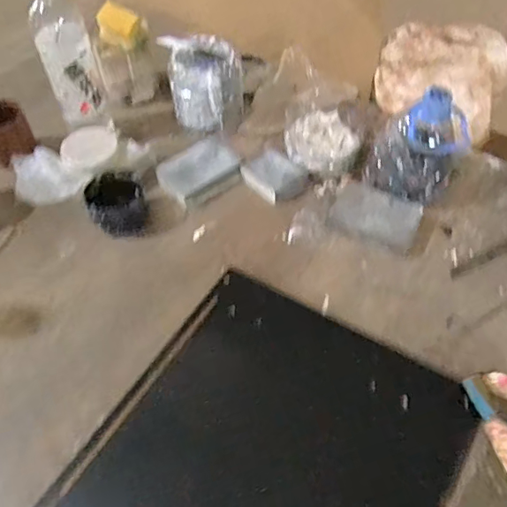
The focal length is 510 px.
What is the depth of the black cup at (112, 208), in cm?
61.6
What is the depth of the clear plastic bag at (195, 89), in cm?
71.8
